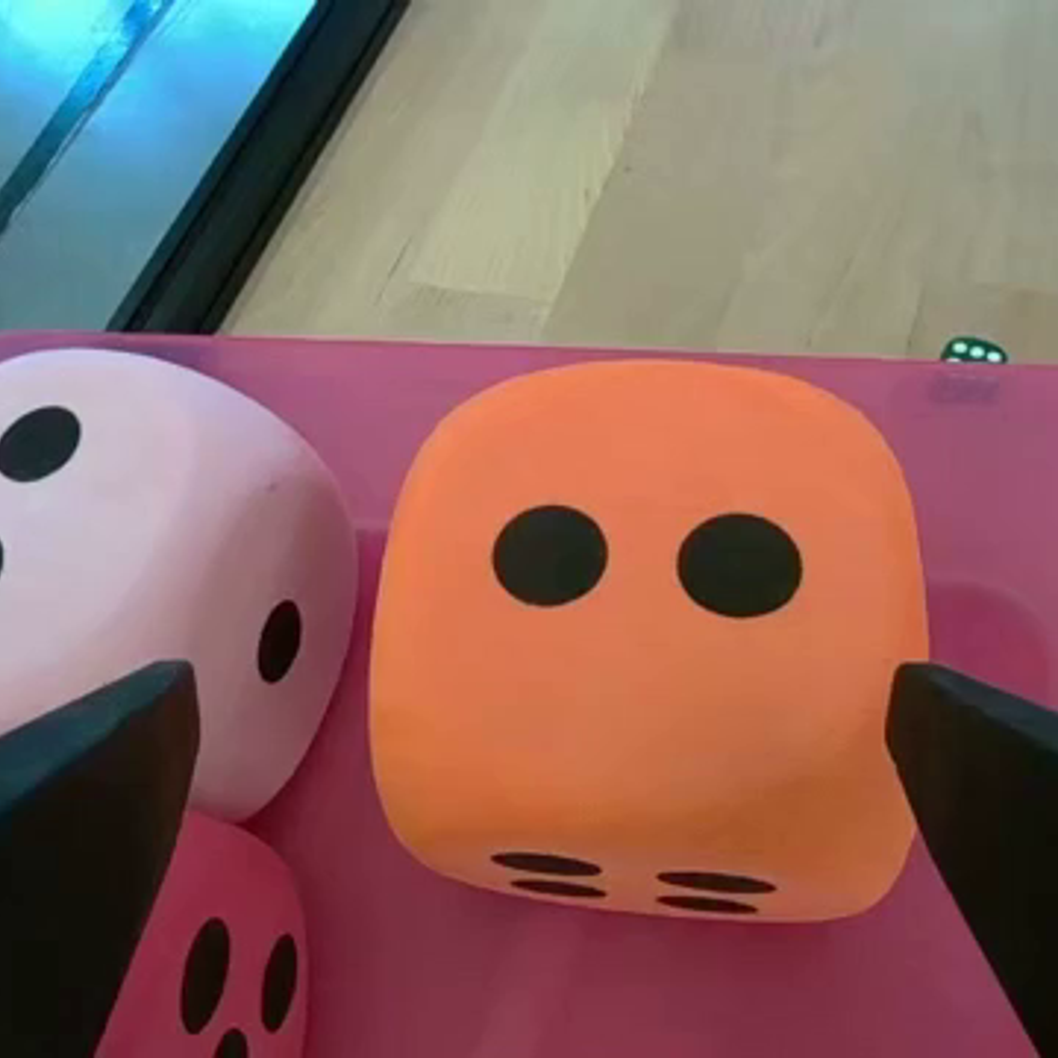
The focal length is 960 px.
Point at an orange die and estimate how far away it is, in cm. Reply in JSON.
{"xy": [653, 592], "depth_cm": 13.7}
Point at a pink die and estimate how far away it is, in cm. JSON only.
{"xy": [98, 524], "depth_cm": 16.6}
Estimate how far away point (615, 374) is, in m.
0.15
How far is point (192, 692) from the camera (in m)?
0.11
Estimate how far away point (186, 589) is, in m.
0.16
